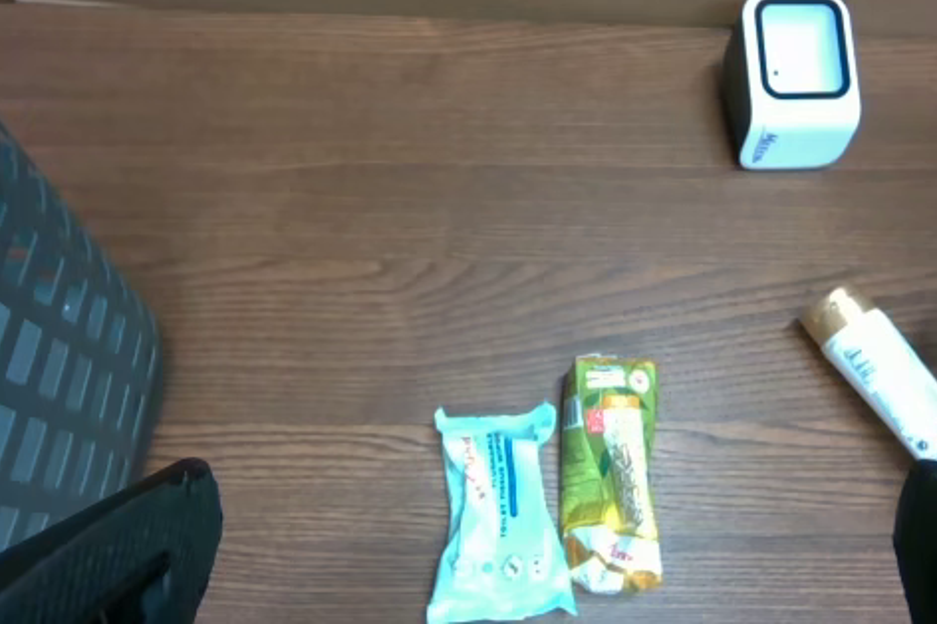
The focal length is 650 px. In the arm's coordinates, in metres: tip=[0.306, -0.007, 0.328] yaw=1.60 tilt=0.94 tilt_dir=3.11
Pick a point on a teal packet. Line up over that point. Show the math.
Teal packet: pixel (501, 583)
Where the gripper would land: (501, 575)
Gap right in the picture ≈ 0.000 m
Gap up in the picture ≈ -0.004 m
Picture right, in the arm's axes = (cos(yaw), sin(yaw)) = (cos(1.60), sin(1.60)) = (-0.029, 1.000)
Picture up, in the arm's axes = (-sin(yaw), cos(yaw)) = (-1.000, -0.029)
Move = gap right × picture right + gap up × picture up = 0.000 × (-0.029, 1.000) + (-0.004) × (-1.000, -0.029) = (0.004, 0.000) m
Target = tip + move = (0.306, -0.007) + (0.004, 0.000) = (0.310, -0.007) m
Length of the move = √(0.004² + 0.000²) = 0.004 m
Lined up before moving (within 0.02 m)? 0.004 < 0.02, so yes
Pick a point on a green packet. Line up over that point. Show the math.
Green packet: pixel (612, 384)
Where the gripper would land: (501, 575)
Gap right in the picture ≈ 0.064 m
Gap up in the picture ≈ 0.107 m
Picture right, in the arm's axes = (cos(yaw), sin(yaw)) = (cos(1.60), sin(1.60)) = (-0.029, 1.000)
Picture up, in the arm's axes = (-sin(yaw), cos(yaw)) = (-1.000, -0.029)
Move = gap right × picture right + gap up × picture up = 0.064 × (-0.029, 1.000) + 0.107 × (-1.000, -0.029) = (-0.109, 0.061) m
Target = tip + move = (0.306, -0.007) + (-0.109, 0.061) = (0.197, 0.054) m
Length of the move = √((-0.109)² + 0.061²) = 0.125 m
Lined up before moving (within 0.02 m)? 0.125 ≥ 0.02, so no
